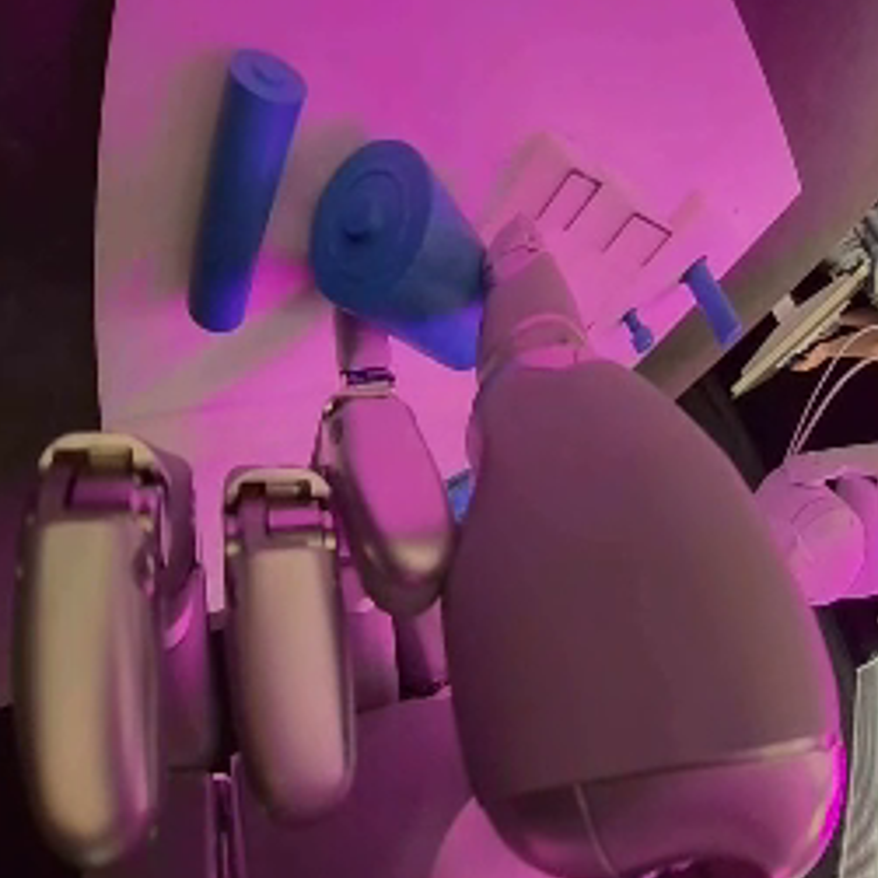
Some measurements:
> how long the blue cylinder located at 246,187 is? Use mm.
Roughly 54 mm.
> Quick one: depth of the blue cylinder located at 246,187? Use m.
Roughly 0.083 m from the viewpoint.
